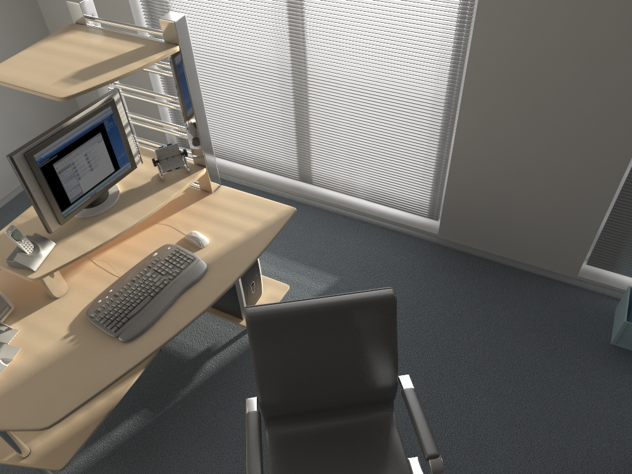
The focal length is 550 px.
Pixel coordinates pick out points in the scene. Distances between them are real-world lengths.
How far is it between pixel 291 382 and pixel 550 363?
5.08ft

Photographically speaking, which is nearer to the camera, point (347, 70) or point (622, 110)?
point (622, 110)

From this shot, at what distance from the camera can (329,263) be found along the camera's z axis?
3253 mm

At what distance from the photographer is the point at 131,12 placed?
325cm

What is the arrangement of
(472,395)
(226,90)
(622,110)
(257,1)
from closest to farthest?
(622,110) < (472,395) < (257,1) < (226,90)

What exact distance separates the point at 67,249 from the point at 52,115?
7.14 feet

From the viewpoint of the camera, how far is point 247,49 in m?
3.14

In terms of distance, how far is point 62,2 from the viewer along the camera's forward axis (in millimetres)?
3459

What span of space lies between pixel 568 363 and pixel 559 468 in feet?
1.81

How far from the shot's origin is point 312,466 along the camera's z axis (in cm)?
189

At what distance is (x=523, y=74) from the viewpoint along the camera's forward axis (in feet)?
8.02

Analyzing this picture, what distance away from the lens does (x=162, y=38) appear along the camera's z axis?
133 inches

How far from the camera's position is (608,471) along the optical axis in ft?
7.70

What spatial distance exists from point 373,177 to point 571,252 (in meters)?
1.18

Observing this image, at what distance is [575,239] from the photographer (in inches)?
114

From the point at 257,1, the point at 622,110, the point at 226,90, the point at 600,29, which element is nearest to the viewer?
the point at 600,29

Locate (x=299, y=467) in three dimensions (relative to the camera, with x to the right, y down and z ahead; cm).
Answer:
(-6, 80, 189)

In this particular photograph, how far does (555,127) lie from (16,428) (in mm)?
2495

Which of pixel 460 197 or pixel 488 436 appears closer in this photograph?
pixel 488 436

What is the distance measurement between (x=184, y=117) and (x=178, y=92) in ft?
0.39

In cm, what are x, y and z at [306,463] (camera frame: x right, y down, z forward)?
(-3, 79, 190)

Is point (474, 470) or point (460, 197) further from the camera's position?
point (460, 197)

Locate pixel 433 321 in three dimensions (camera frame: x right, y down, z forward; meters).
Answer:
(0.63, 0.45, 2.93)
